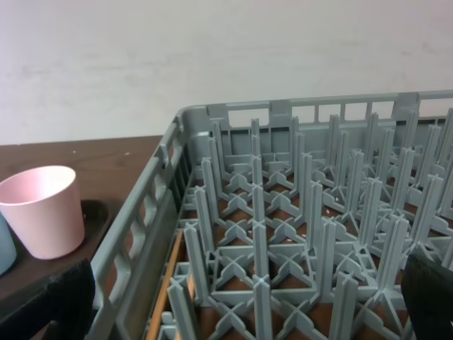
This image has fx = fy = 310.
Sliding the pale pink cup straight sideways out of the frame, which way is the longer trip, left or right? right
From the camera's view, which way would the pale pink cup have to be slid to move it toward the gripper, left or right? right
